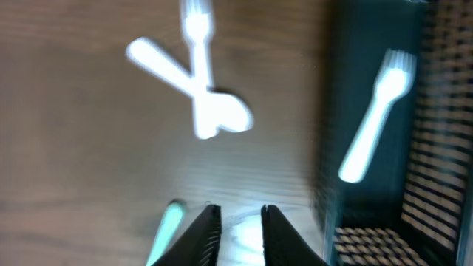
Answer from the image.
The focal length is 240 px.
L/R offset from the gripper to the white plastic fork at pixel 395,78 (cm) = right 18
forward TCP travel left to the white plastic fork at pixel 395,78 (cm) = 20
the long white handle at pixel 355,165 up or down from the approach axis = down
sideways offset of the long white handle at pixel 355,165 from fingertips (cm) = right 14
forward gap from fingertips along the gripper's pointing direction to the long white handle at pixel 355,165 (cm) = 17
